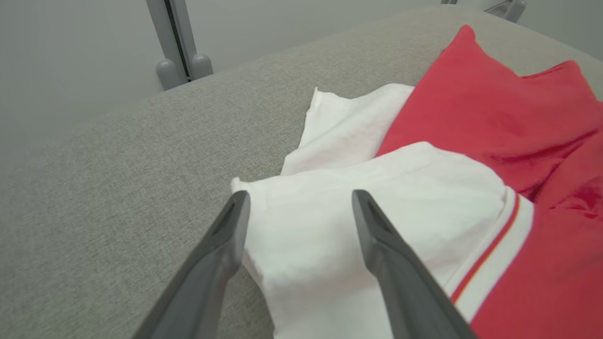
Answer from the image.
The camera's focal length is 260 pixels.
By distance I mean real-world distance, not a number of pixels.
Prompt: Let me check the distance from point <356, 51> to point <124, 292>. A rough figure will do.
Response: Approximately 33 cm

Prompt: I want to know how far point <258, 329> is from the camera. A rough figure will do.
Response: Approximately 12 cm

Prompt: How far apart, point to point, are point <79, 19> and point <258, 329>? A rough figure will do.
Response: Approximately 52 cm

